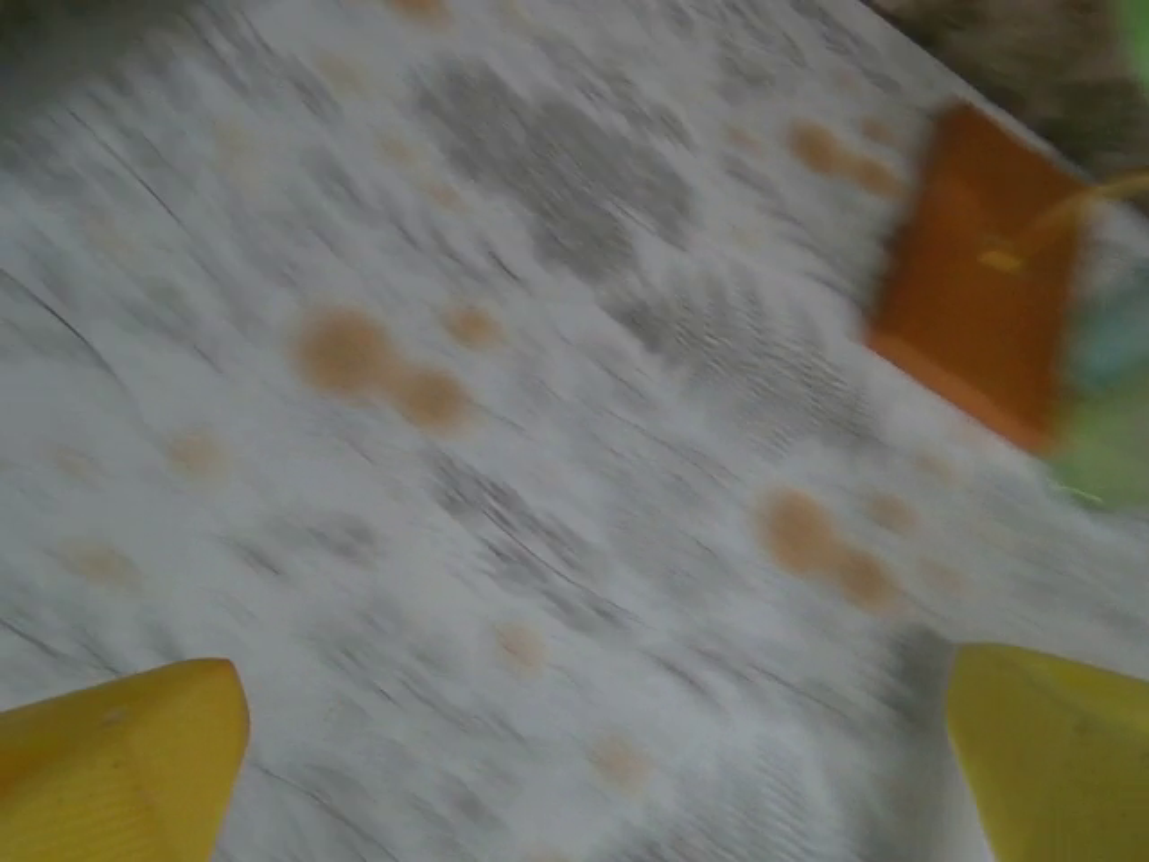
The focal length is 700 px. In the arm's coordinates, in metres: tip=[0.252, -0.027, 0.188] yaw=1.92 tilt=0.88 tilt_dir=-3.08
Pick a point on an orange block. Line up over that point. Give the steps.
Orange block: at (981, 297)
Where the gripper would land: (433, 702)
Error right in the picture ≈ 0.290 m
Error up in the picture ≈ 0.210 m
Picture right, in the arm's axes = (cos(yaw), sin(yaw)) = (cos(1.92), sin(1.92)) = (-0.342, 0.940)
Picture up, in the arm's axes = (-sin(yaw), cos(yaw)) = (-0.940, -0.342)
Move = error right × picture right + error up × picture up = 0.290 × (-0.342, 0.940) + 0.210 × (-0.940, -0.342) = (-0.297, 0.201) m
Goal = tip + move = (0.252, -0.027) + (-0.297, 0.201) = (-0.045, 0.174) m
Length of the move = √((-0.297)² + 0.201²) = 0.359 m
Lined up before the move (within 0.02 m)? 0.359 ≥ 0.02, so no
